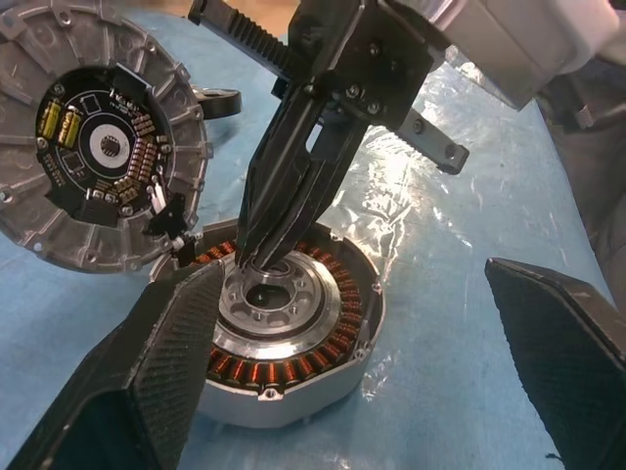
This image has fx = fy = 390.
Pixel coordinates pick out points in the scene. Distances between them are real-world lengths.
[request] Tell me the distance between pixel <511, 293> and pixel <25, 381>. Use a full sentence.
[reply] The actual distance between pixel <511, 293> and pixel <25, 381> is close to 0.162 meters.
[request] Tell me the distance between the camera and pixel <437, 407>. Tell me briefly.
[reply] The depth of pixel <437, 407> is 0.151 meters.
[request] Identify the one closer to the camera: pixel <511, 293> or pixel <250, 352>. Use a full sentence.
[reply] Weighing pixel <511, 293> against pixel <250, 352> for camera distance, the nearer is pixel <511, 293>.
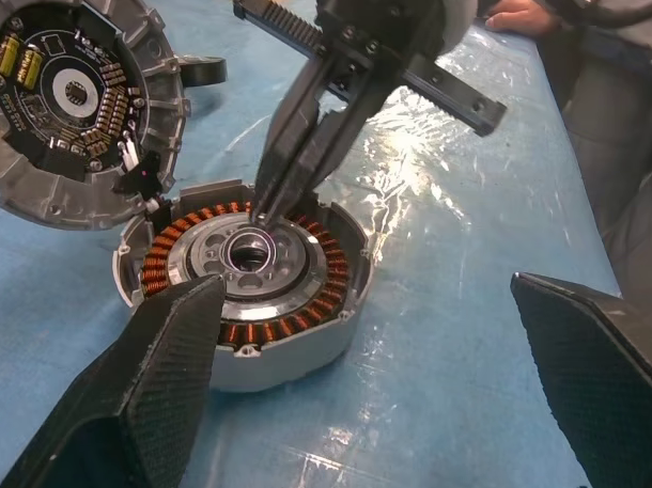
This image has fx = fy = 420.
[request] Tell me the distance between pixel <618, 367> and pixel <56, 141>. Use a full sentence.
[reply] The actual distance between pixel <618, 367> and pixel <56, 141> is close to 0.147 meters.
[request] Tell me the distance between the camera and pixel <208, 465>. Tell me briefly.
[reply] The depth of pixel <208, 465> is 0.123 meters.
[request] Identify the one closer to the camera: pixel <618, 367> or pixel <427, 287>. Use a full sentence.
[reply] Weighing pixel <618, 367> against pixel <427, 287> for camera distance, the nearer is pixel <618, 367>.
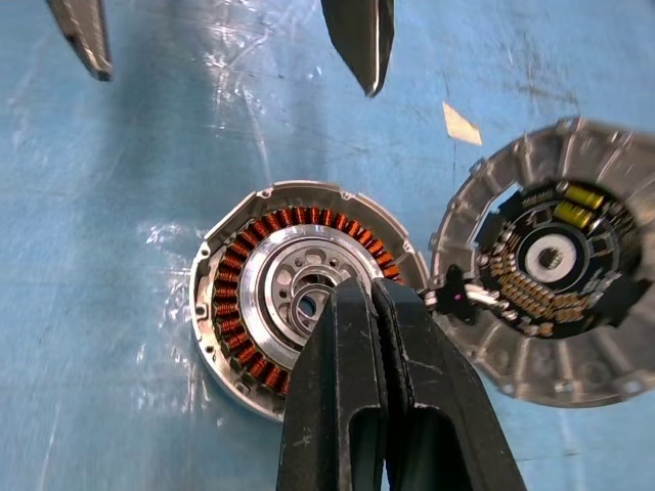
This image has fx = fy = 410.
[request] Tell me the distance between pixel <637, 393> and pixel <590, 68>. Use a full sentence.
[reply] The actual distance between pixel <637, 393> and pixel <590, 68> is close to 0.325 meters.
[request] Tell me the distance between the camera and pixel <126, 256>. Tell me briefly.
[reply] The depth of pixel <126, 256> is 0.164 meters.
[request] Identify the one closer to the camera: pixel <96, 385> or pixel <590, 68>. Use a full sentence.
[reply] Weighing pixel <96, 385> against pixel <590, 68> for camera distance, the nearer is pixel <96, 385>.
